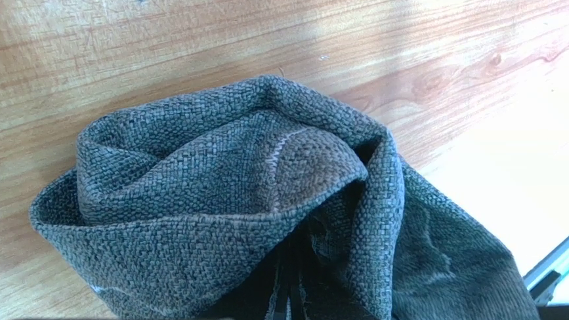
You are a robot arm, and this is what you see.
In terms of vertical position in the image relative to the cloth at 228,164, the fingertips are further down.
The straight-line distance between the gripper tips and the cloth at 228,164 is 56 millimetres.
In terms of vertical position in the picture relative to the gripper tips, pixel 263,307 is further down.
